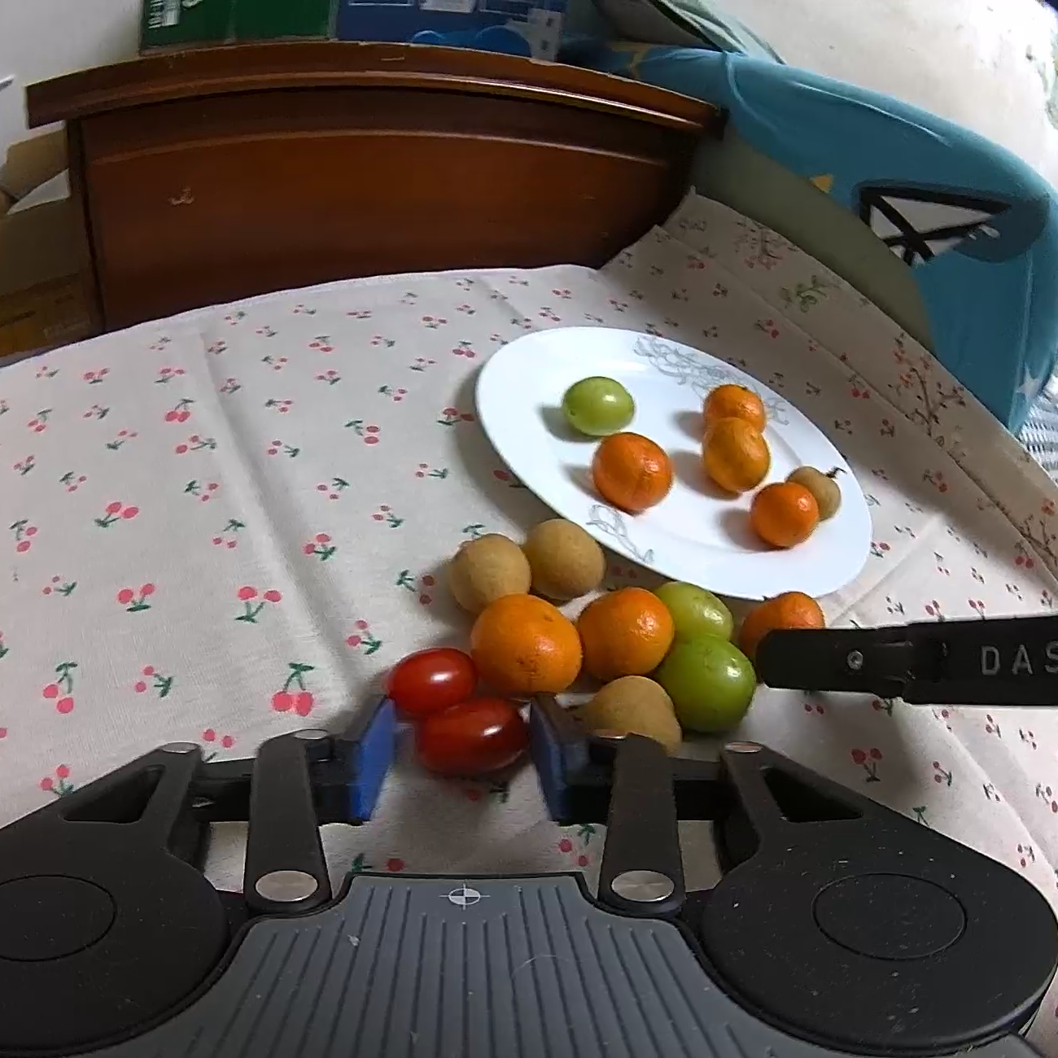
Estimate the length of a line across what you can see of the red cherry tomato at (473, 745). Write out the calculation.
True size ≈ 2.0 cm
Edges: (459, 704), (483, 774)
Size in pixels = √((483 - 459)² + (774 - 704)²) = 74 px
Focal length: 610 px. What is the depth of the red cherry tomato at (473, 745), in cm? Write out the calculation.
Depth = focal length · true size / size in pixels = 610 · 2.0 / 74 = 16.5 cm
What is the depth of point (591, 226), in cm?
41.9
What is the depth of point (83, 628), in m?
0.17
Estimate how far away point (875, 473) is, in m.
0.32
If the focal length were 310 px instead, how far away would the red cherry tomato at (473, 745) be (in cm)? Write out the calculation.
Depth = focal length · true size / size in pixels = 310 · 2.0 / 74 = 8.4 cm
